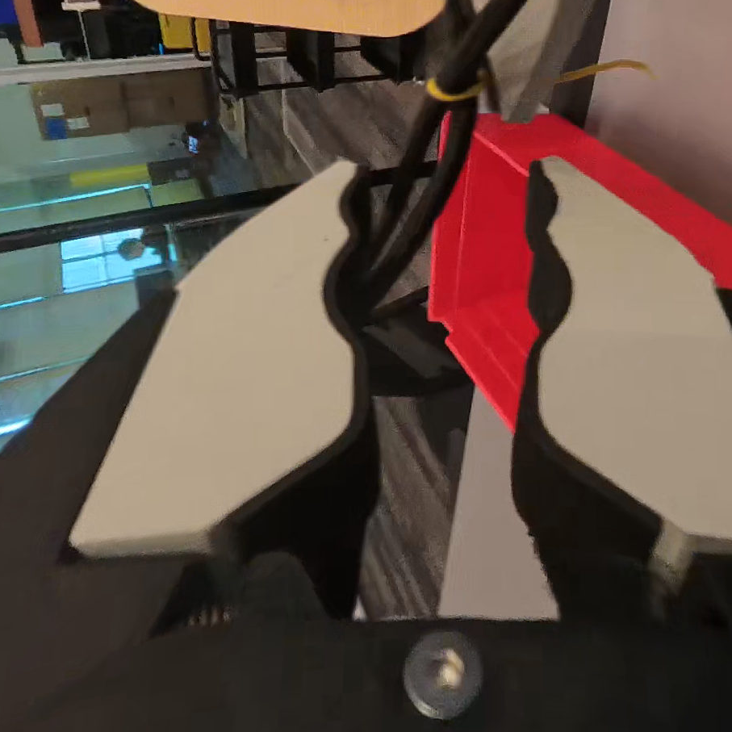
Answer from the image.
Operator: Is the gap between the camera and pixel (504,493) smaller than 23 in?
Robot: no
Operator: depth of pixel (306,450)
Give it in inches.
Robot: 2.9 in.
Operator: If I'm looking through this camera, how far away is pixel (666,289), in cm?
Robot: About 8.7 cm from the camera.
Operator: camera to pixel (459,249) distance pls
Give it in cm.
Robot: About 56.5 cm from the camera.
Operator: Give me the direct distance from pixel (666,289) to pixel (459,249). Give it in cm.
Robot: Around 49.0 cm, point to point.
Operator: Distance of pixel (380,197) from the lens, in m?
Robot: The camera is 1.883 m from pixel (380,197).
